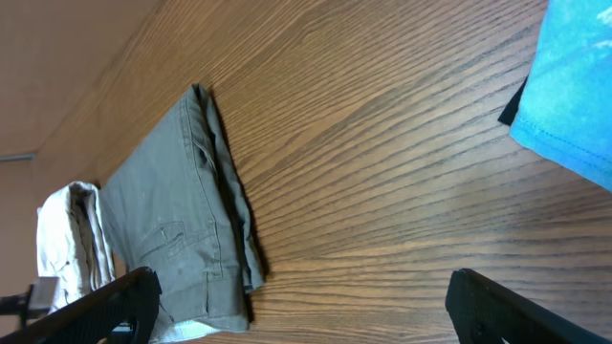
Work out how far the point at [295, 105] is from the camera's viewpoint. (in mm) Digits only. 301
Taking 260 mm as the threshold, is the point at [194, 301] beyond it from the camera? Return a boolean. True
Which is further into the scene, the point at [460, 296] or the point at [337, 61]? point at [337, 61]
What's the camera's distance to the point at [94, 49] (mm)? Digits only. 480
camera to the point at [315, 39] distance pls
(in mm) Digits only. 283
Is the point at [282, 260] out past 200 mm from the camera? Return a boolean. True
